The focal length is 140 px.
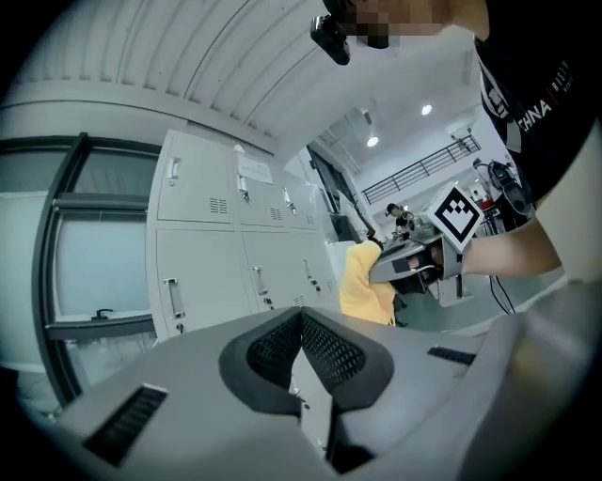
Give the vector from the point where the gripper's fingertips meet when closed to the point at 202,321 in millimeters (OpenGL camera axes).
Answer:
(-284, -183, -212)

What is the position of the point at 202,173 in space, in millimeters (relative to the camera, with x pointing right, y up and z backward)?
(-415, 278, -506)

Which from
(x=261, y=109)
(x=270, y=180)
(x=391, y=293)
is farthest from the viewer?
(x=261, y=109)

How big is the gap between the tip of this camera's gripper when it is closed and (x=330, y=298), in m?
0.788

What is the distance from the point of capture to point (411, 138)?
3.975 m

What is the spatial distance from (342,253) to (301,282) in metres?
0.462

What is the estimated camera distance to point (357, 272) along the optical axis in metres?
0.184

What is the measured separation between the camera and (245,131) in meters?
1.432

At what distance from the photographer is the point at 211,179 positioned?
1.730ft

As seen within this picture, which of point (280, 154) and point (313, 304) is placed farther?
point (280, 154)

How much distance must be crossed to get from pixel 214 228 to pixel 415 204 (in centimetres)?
711.0

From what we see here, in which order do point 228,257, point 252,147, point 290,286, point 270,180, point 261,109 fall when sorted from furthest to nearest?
point 252,147 > point 261,109 > point 270,180 > point 290,286 > point 228,257

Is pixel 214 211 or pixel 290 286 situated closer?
pixel 214 211

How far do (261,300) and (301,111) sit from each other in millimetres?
1989

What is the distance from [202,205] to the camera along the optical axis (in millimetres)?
462

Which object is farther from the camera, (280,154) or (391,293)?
(280,154)

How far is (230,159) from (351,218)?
1549 mm

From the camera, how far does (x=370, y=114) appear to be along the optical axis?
10.765 ft

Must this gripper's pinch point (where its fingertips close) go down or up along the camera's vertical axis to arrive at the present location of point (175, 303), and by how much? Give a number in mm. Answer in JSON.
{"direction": "down", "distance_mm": 122}

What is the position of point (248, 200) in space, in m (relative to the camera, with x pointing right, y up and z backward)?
(-0.247, 0.182, -0.648)

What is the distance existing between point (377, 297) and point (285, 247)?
0.557 metres

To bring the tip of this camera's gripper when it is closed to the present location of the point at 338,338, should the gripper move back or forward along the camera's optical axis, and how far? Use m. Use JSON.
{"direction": "back", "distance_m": 0.044}

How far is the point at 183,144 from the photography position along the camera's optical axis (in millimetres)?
468

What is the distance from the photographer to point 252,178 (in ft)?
2.395

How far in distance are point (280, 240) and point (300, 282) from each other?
0.227m

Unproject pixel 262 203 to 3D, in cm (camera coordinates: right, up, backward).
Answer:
(-19.5, 18.3, -71.6)

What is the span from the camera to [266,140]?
165.1cm
